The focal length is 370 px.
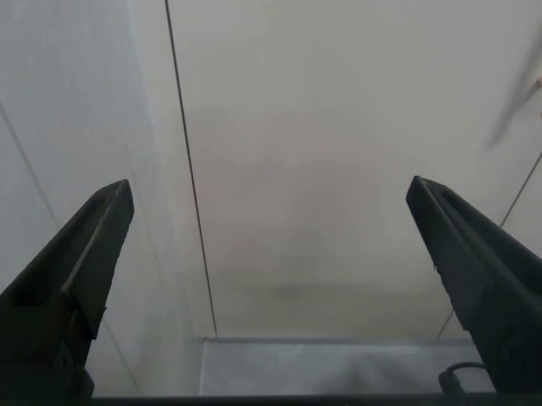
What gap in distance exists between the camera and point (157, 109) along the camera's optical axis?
0.36m

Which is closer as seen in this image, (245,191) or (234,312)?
(245,191)

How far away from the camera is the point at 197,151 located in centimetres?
39.2

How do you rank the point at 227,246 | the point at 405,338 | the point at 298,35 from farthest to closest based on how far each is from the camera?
1. the point at 405,338
2. the point at 227,246
3. the point at 298,35

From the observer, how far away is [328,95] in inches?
14.18

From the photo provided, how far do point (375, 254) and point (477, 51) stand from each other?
0.28 metres

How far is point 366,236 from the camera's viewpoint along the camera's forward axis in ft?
1.62

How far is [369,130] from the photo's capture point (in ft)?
1.27

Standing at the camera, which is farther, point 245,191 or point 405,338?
point 405,338

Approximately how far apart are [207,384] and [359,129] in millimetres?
566

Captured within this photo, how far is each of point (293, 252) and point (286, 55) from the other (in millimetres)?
263

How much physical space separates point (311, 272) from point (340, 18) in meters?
0.34

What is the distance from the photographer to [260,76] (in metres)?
0.34

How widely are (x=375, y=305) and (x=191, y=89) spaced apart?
0.45 metres

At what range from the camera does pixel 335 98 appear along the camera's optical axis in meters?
0.36

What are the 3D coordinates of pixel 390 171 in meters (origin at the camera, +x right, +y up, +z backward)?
(0.133, 0.035, -0.425)

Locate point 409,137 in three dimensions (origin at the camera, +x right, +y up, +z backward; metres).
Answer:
(0.144, 0.069, -0.396)

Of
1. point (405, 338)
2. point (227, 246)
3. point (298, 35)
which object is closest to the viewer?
point (298, 35)

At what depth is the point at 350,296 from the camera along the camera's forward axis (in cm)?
58.3

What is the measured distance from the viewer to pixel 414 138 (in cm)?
39.8

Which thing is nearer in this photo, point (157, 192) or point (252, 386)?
point (157, 192)

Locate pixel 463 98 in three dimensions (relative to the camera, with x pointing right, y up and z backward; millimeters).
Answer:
(187, 102, -372)

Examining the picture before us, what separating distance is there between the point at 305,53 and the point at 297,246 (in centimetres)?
25.3
